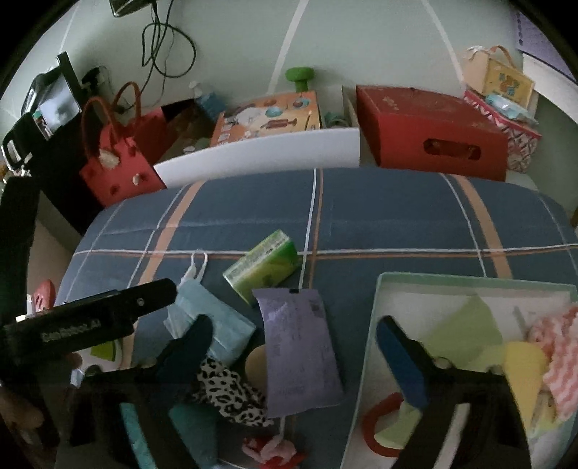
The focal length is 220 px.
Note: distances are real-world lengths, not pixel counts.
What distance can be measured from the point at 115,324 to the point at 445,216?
326mm

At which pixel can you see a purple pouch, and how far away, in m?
[299,346], 0.147 m

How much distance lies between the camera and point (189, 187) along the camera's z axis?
355 millimetres

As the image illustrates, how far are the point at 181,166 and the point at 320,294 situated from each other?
0.368m

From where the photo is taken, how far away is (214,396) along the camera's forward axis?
11.3cm

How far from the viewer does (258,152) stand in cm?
34.4

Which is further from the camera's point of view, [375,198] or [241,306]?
[375,198]

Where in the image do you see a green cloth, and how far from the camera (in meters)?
[466,324], 0.149 meters

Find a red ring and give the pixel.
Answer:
[372,425]

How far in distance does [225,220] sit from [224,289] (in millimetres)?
104

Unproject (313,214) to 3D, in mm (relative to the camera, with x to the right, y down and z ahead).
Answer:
(24, -48, 261)

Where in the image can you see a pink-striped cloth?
[559,350]

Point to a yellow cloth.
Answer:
(523, 364)

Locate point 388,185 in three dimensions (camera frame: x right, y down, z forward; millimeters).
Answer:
(129, -93, 270)

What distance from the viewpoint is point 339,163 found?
1.143 feet

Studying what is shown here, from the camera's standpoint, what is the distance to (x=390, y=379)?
146 mm

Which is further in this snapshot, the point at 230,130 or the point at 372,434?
the point at 230,130

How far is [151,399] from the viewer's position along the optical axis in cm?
5.1

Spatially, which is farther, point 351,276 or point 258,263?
point 351,276

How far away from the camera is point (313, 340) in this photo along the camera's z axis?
156 mm

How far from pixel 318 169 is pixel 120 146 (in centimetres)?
44.6

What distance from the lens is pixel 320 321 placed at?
17.1 centimetres
